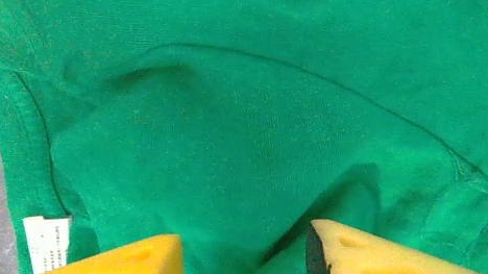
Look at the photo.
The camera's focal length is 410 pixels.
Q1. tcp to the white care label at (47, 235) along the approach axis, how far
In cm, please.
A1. 6.6

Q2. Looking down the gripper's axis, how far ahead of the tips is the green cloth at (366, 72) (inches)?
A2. 2.9

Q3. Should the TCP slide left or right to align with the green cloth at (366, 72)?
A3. right

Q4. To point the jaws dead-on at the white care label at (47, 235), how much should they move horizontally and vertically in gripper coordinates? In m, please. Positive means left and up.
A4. (0.088, -0.066)

